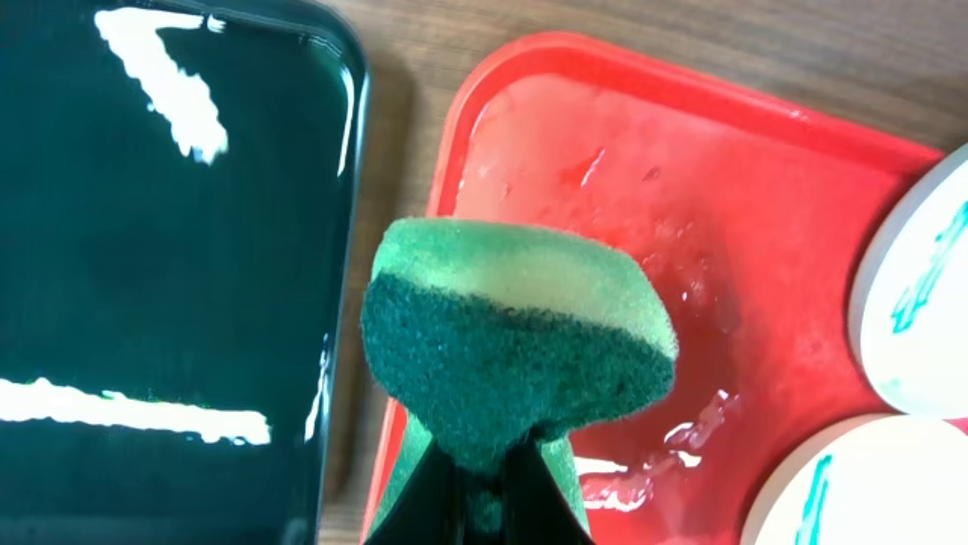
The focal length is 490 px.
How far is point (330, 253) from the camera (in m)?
0.220
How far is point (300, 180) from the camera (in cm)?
20.9
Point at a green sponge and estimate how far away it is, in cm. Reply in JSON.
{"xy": [519, 338], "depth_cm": 7.2}
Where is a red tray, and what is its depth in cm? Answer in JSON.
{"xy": [607, 146], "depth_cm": 23.0}
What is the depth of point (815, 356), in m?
0.290
